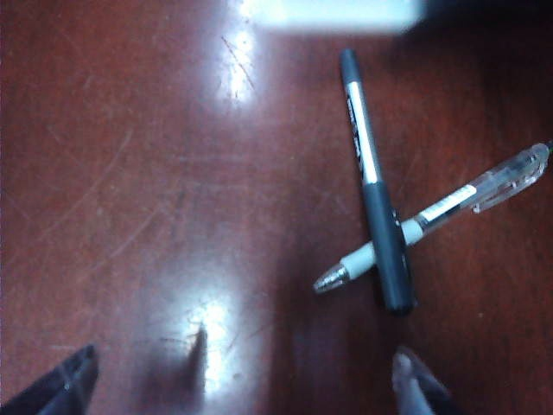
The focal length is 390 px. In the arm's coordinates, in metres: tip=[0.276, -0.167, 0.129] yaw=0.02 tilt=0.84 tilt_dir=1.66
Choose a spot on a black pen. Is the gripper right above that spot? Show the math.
Black pen: pixel (384, 226)
Spot straight below the gripper: (274, 356)
Offset right in the image ≈ 0.048 m
Offset up in the image ≈ 0.055 m
Image right, in the arm's axes = (cos(yaw), sin(yaw)) = (cos(0.02), sin(0.02)) = (1.000, 0.020)
Image up, in the arm's axes = (-sin(yaw), cos(yaw)) = (-0.020, 1.000)
Move = offset right × image right + offset up × image up = 0.048 × (1.000, 0.020) + 0.055 × (-0.020, 1.000) = (0.047, 0.056) m
New position = tip + move = (0.276, -0.167) + (0.047, 0.056) = (0.323, -0.111) m
Distance to move = √(0.047² + 0.056²) = 0.073 m
Lined up (within 0.02 m)? 0.073 ≥ 0.02, so no
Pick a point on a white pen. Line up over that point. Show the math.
White pen: pixel (507, 179)
Spot straight below the gripper: (274, 356)
Offset right in the image ≈ 0.112 m
Offset up in the image ≈ 0.085 m
Image right, in the arm's axes = (cos(yaw), sin(yaw)) = (cos(0.02), sin(0.02)) = (1.000, 0.020)
Image up, in the arm's axes = (-sin(yaw), cos(yaw)) = (-0.020, 1.000)
Move = offset right × image right + offset up × image up = 0.112 × (1.000, 0.020) + 0.085 × (-0.020, 1.000) = (0.110, 0.087) m
New position = tip + move = (0.276, -0.167) + (0.110, 0.087) = (0.386, -0.080) m
Distance to move = √(0.110² + 0.087²) = 0.140 m
Lined up to begin with (within 0.02 m)? 0.140 ≥ 0.02, so no
